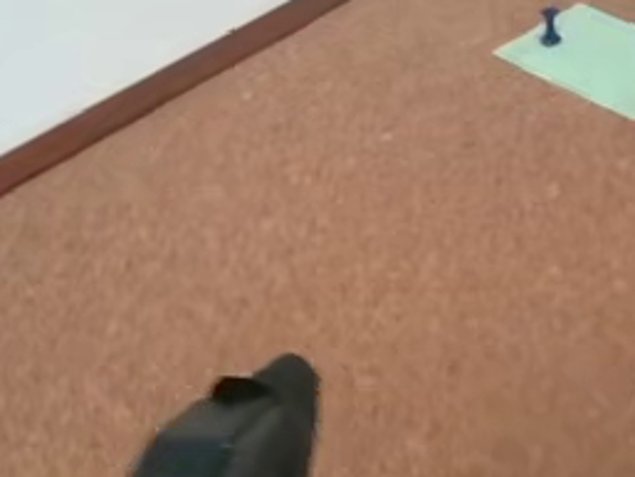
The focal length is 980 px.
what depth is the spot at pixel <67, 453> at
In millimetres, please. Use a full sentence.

The spot at pixel <67, 453> lies at roughly 234 mm from the camera.

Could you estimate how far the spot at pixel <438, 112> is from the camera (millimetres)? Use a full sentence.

The camera sees the spot at pixel <438, 112> at a depth of 324 mm.

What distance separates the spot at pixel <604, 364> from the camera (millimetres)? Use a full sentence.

In this image, the depth of the spot at pixel <604, 364> is roughly 226 mm.

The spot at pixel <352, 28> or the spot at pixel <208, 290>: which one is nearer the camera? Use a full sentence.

Of the spot at pixel <352, 28> and the spot at pixel <208, 290>, the shallower in depth is the spot at pixel <208, 290>.

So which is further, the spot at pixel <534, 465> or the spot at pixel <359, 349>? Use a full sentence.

Of the two, the spot at pixel <534, 465> and the spot at pixel <359, 349>, the farther is the spot at pixel <359, 349>.

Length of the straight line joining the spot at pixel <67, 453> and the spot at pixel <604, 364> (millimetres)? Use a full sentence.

The real-world distance between the spot at pixel <67, 453> and the spot at pixel <604, 364> is approximately 129 mm.

